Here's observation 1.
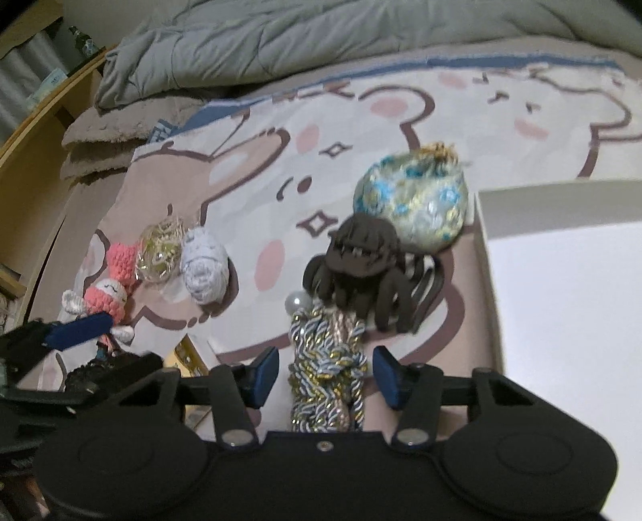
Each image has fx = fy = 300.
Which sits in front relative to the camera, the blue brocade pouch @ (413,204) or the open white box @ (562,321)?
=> The open white box.
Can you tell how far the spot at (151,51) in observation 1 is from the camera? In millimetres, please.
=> 421 mm.
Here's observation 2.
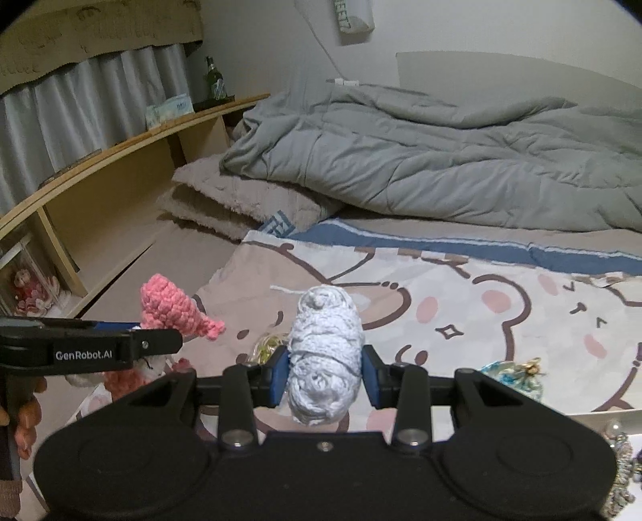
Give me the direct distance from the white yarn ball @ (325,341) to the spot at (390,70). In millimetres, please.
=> 1157 mm.
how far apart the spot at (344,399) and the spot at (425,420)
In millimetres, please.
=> 60 mm.
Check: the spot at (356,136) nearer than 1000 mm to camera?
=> Yep.
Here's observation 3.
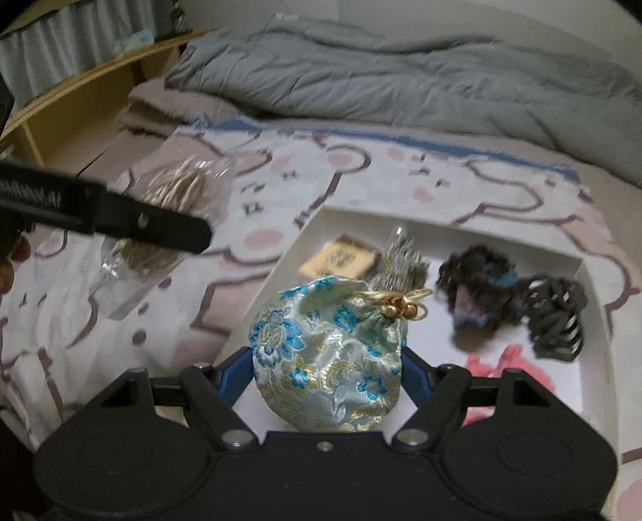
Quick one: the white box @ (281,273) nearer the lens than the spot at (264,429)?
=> Nope.
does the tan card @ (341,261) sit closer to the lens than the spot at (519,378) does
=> Nope.
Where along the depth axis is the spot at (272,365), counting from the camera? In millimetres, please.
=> 124 mm.
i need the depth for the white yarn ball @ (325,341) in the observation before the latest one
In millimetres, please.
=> 128 mm.
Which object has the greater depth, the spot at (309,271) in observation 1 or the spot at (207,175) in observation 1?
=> The spot at (207,175) in observation 1.
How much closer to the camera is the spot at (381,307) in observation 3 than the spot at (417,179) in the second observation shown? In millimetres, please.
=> 482 mm.
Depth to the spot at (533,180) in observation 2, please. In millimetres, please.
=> 526 mm.
